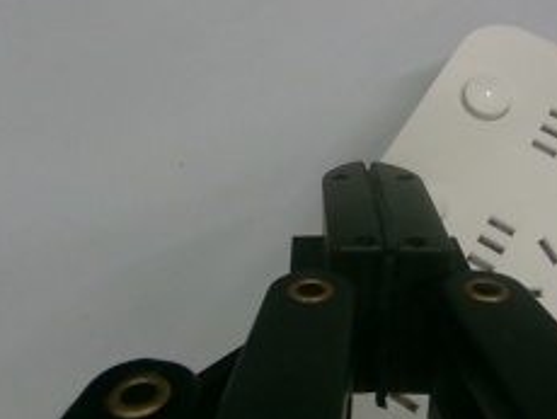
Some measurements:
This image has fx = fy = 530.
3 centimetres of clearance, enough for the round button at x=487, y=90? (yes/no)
yes
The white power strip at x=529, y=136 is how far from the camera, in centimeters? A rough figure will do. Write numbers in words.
sixteen centimetres
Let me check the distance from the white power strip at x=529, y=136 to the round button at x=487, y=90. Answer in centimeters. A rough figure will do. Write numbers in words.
two centimetres
